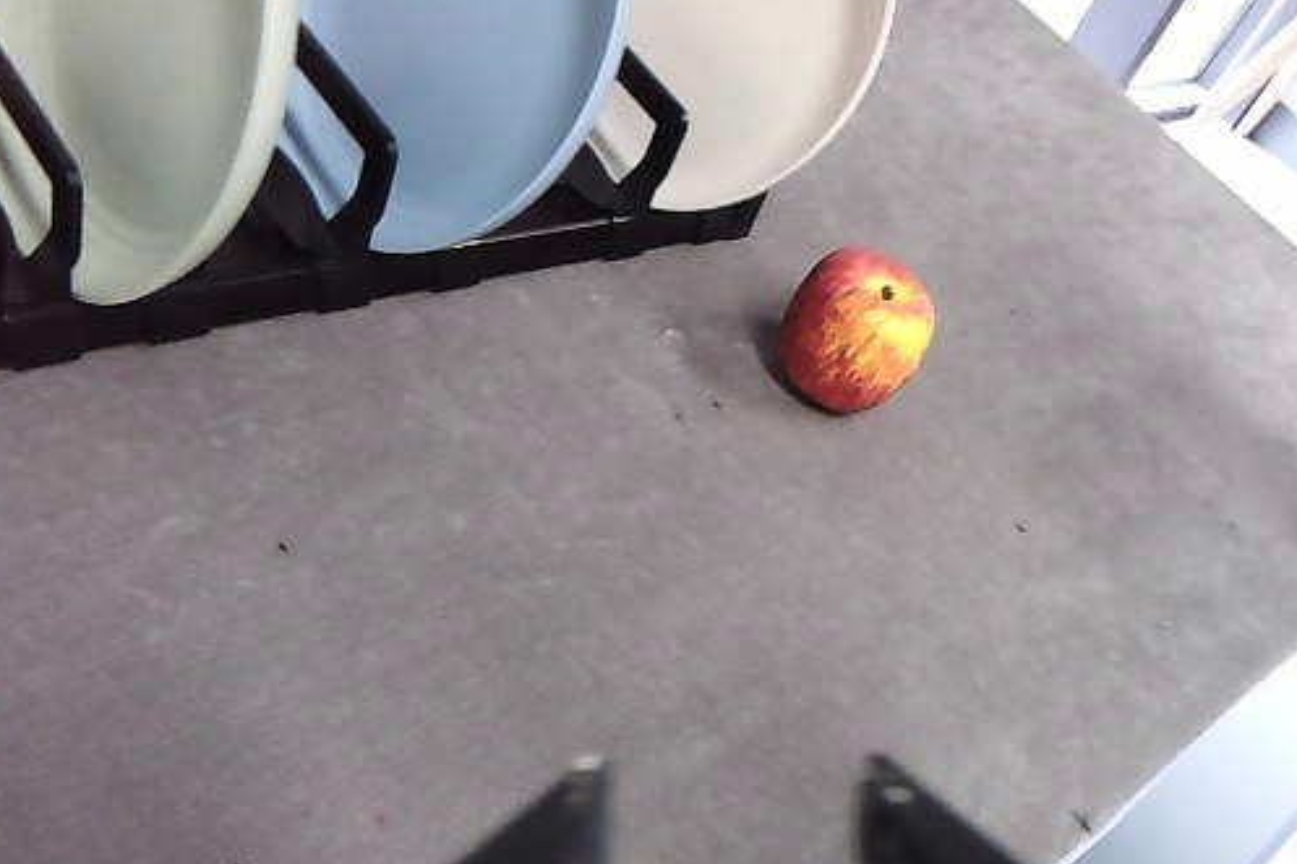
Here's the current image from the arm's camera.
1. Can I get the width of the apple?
0.066 m
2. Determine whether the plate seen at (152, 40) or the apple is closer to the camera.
the plate
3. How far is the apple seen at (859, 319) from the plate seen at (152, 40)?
0.298 m
